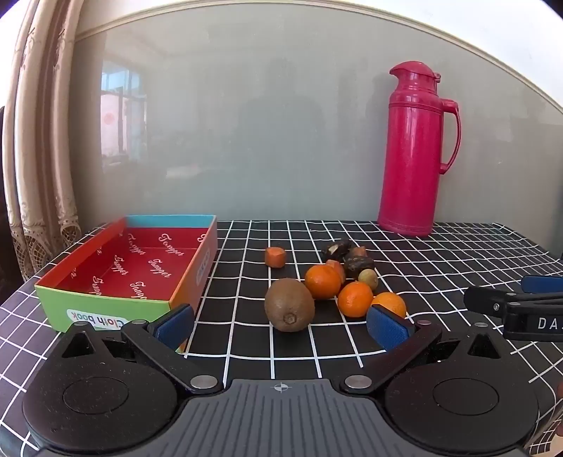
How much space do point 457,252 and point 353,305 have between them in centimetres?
32.6

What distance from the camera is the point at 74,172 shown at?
52.9 centimetres

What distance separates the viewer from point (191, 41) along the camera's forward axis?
0.45 meters

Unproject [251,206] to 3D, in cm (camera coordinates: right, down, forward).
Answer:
(-6.9, -8.3, 60.0)

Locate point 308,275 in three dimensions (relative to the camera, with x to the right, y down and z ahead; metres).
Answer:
(0.030, 0.037, 0.295)

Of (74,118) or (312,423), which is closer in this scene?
(312,423)

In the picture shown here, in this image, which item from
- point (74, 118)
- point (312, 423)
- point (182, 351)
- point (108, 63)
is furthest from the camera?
point (74, 118)

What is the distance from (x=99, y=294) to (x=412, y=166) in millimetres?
584

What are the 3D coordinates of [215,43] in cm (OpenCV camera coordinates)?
(-15.0, -45.0, 45.6)

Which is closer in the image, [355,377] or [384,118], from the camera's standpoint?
[355,377]

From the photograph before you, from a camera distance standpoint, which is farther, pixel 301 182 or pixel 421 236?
pixel 301 182

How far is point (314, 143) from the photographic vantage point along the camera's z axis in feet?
1.83

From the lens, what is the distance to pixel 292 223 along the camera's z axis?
55.8 cm

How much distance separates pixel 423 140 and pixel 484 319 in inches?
14.42

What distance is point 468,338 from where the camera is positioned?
0.07 m

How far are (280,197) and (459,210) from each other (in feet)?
1.69

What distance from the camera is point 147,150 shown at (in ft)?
1.76

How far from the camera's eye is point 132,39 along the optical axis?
423 millimetres

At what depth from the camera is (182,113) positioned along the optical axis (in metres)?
0.51

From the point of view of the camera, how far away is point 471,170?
59.2cm

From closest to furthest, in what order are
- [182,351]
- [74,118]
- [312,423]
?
[312,423] < [182,351] < [74,118]

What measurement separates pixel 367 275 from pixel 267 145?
0.38 m

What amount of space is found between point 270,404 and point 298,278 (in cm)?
29.9
